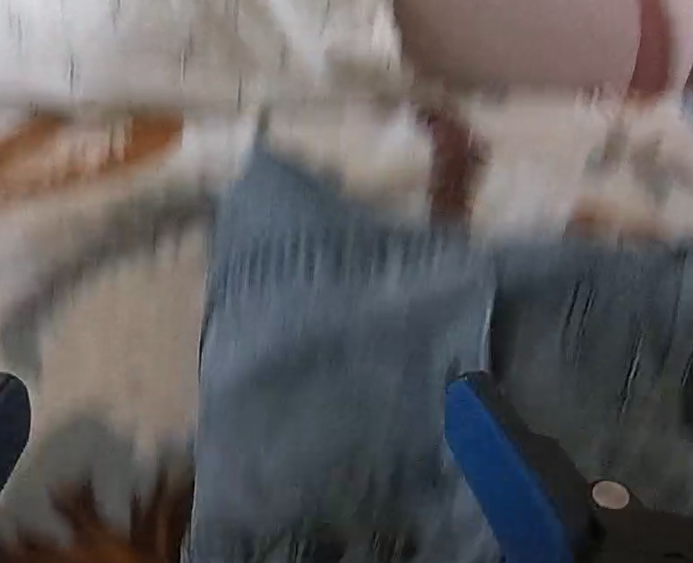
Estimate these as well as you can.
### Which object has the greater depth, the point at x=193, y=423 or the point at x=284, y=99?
The point at x=284, y=99.

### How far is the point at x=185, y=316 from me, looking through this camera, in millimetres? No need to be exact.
243 mm.

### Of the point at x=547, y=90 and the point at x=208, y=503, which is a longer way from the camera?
The point at x=547, y=90.

